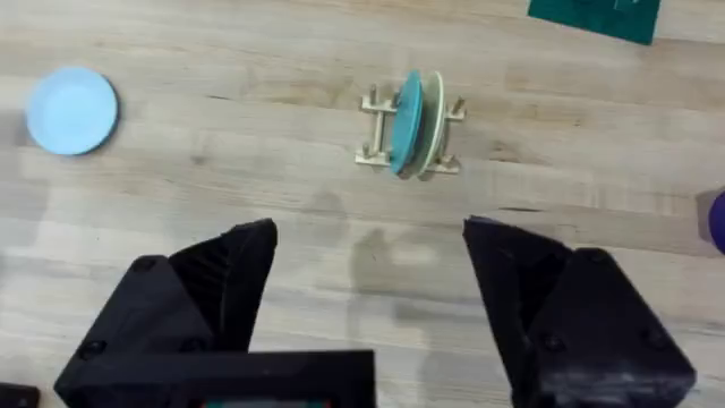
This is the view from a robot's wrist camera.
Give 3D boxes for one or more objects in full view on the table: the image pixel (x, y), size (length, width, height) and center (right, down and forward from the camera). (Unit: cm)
- light blue plate: [408, 117]; [10.8, 2.4, 11.7]; [4.7, -8.5, 46.2] cm

